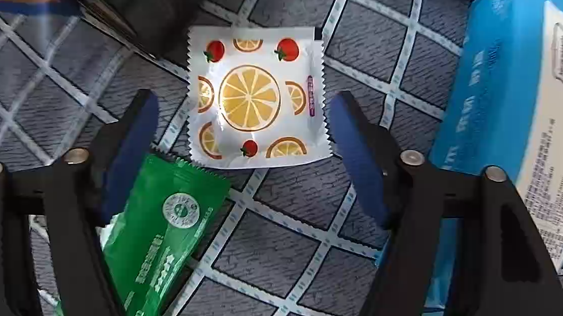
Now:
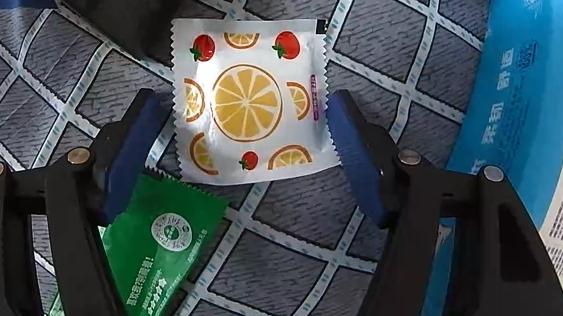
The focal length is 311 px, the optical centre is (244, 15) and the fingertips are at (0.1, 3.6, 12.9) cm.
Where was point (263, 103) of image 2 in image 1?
[263, 98]
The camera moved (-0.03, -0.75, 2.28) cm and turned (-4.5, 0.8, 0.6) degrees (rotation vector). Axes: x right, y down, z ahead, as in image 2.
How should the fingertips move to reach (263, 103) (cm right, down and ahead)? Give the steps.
Match in image 1: (263, 98)
Lens distortion: small
With the camera's turn undone = (263, 98) rotated by (4.5, -0.8, -0.6) degrees = (259, 72)
Shift in y = 72 - 103 = -31 px
Pixels from centre = 72 - 15 = 57 px
Depth = (focal length * move down - pixels from centre * move ahead) / shift = (311 * (-0.75) - 57 * 2.28) / (-31) = (-233.25 - 129.96) / (-31) = -363.21 / (-31) = 11.7 cm
Right of the camera = (x - centre x) * depth / focal length = (263 - 244) * 11.7 / 311 = 0.7 cm
Down from the camera = (y - centre y) * depth / focal length = (103 - 15) * 11.7 / 311 = 3.3 cm
Offset = (right, down, depth) - fingertips = (0.7, 3.3, 11.7) - (0.1, 3.6, 12.9) = (0.6, -0.3, -1.2) cm
Would closing now pinch that exact spot? yes
